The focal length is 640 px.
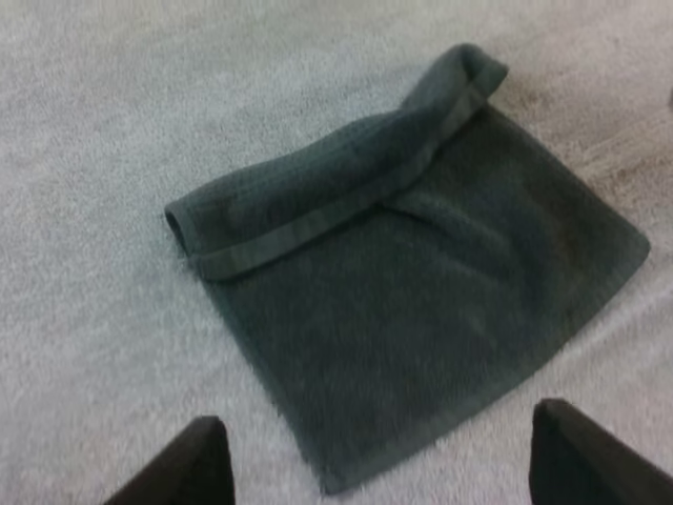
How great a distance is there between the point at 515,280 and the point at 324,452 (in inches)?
5.73

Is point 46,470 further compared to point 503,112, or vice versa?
point 503,112

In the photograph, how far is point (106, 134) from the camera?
1.178 ft

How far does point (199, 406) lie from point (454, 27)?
307 millimetres

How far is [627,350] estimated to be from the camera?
1.215 feet

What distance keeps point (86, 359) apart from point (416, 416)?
0.164m

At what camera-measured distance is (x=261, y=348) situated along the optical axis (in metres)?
0.324

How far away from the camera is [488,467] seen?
324mm

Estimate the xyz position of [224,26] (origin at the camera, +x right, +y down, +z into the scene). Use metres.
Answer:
(-0.079, -0.150, 0.408)

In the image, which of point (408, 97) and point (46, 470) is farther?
point (408, 97)

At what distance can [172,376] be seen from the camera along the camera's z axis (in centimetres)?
31.7

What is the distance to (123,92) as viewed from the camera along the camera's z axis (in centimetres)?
37.1

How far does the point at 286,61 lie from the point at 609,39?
246mm

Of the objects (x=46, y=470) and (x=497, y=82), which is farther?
(x=497, y=82)

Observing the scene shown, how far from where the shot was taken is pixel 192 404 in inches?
12.30

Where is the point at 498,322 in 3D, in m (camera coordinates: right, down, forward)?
(0.082, 0.032, 0.352)

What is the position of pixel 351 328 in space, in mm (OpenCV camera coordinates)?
(1, 34, 335)

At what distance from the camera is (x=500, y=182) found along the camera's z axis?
0.389 m

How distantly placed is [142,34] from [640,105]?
340mm

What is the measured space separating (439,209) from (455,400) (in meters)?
0.110

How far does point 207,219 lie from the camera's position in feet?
1.136
